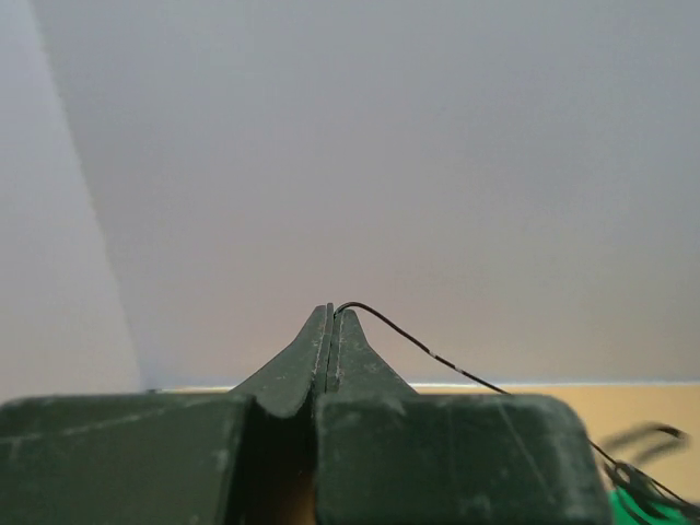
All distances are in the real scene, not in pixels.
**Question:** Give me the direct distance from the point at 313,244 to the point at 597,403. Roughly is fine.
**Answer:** 0.60 meters.

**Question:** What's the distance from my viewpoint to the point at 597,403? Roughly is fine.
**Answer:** 0.78 meters.

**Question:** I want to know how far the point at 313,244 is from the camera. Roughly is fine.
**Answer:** 0.67 meters.

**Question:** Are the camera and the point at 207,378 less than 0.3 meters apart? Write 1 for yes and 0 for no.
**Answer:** 0

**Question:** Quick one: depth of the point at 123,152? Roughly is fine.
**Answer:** 0.59 meters.

